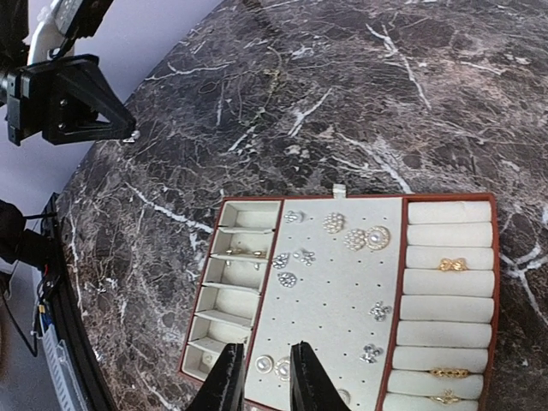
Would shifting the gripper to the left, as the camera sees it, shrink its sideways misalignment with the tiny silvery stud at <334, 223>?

no

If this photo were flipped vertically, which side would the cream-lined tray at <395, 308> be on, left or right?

right

